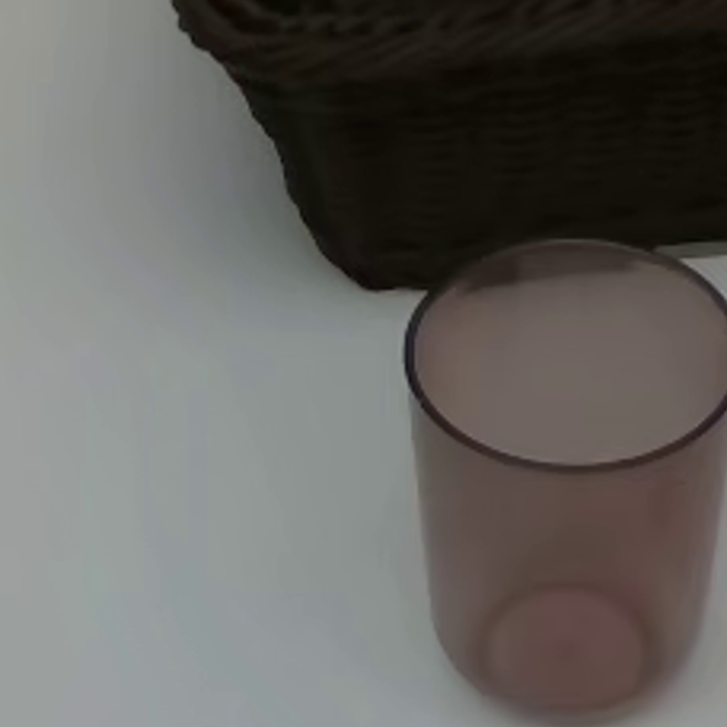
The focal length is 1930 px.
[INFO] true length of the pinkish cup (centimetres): 11.2
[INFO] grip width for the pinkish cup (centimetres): 6.4
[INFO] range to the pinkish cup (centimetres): 37.8
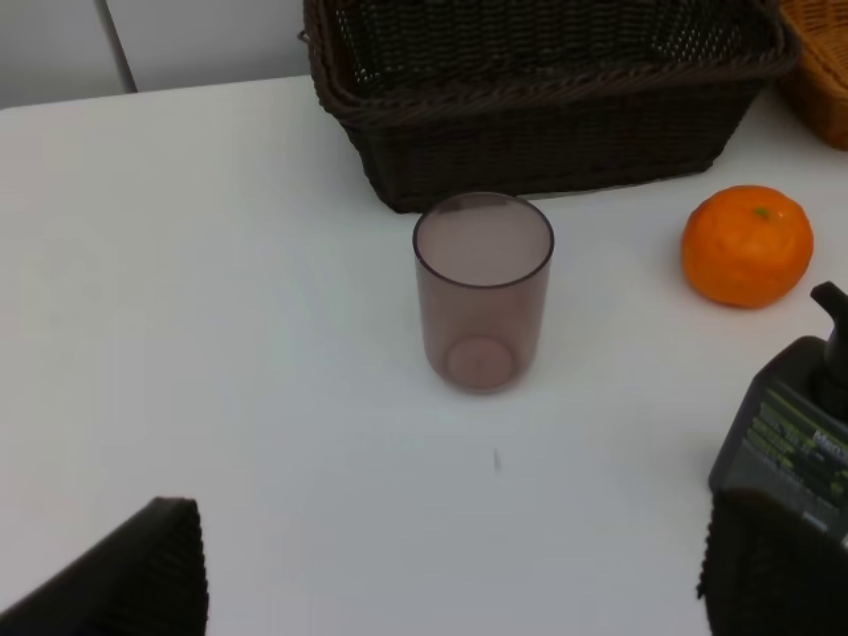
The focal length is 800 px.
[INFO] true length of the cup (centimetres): 11.2
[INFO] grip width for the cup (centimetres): 6.4
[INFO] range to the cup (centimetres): 37.6
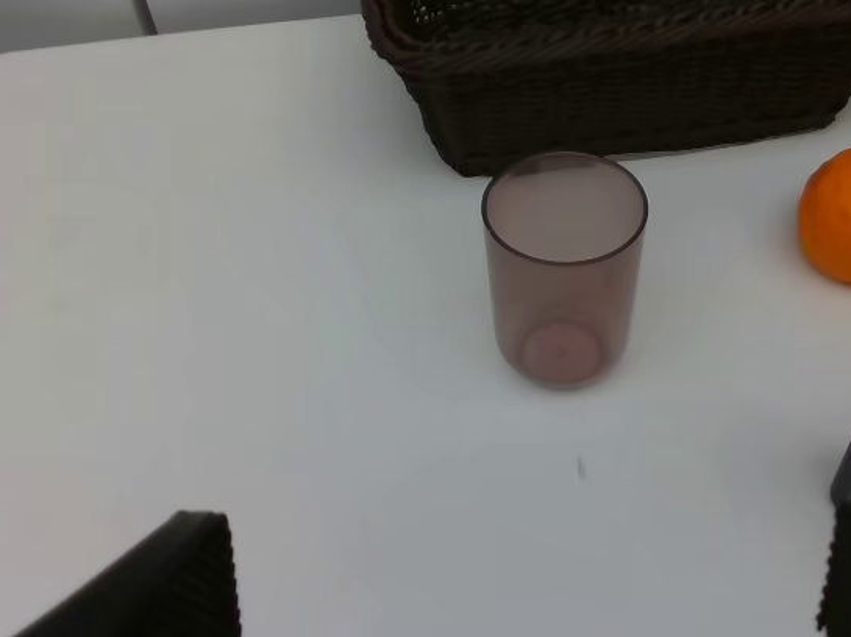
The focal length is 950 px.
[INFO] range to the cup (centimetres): 37.7
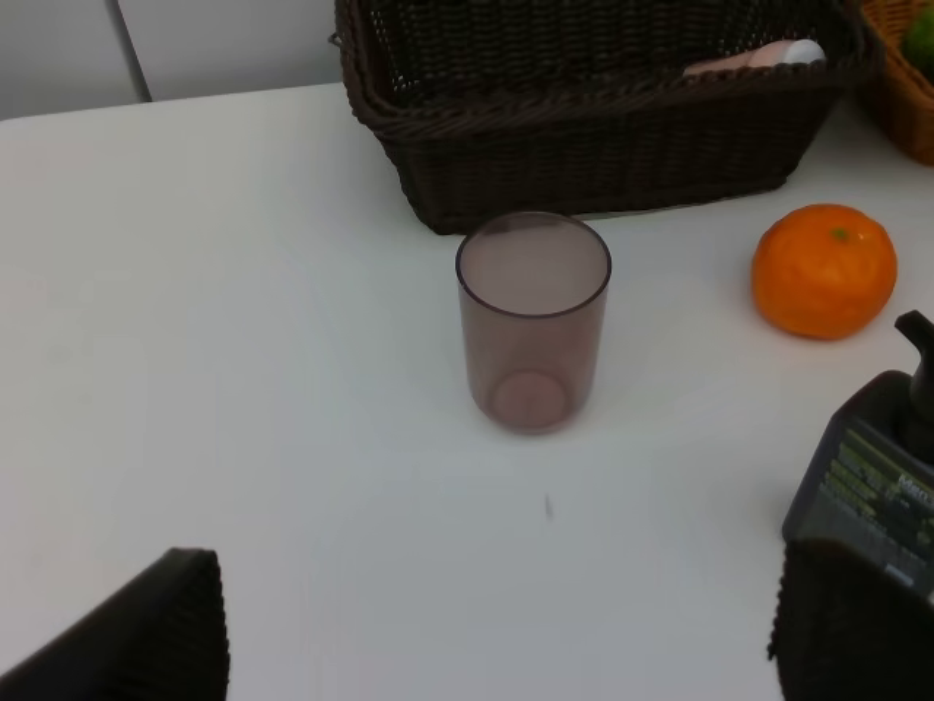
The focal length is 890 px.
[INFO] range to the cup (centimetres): 37.7
